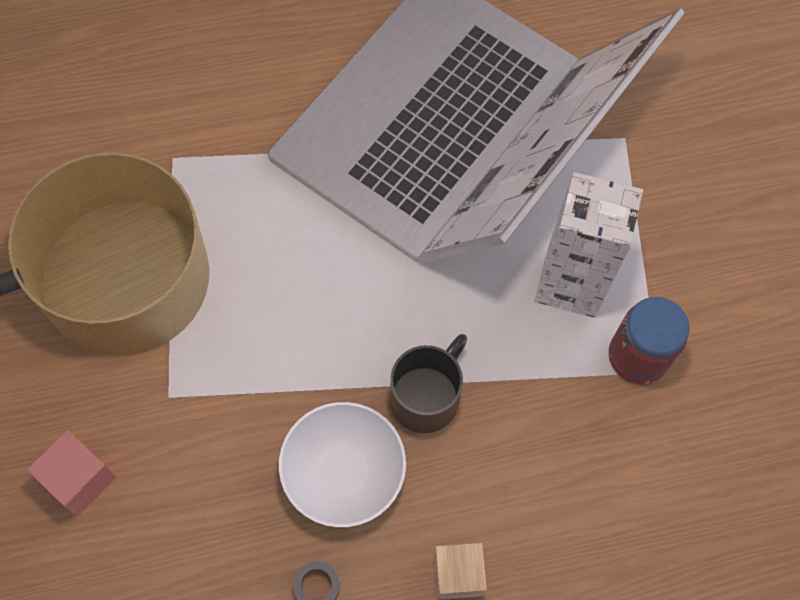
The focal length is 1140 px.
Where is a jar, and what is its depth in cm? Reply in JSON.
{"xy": [648, 340], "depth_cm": 119.7}
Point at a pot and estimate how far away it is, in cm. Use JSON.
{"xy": [110, 253], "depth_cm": 133.3}
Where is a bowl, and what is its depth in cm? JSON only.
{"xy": [342, 464], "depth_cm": 124.9}
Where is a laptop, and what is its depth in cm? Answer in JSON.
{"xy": [455, 123], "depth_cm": 139.3}
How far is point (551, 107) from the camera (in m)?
1.35
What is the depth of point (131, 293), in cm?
131.6
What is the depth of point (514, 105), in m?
1.40
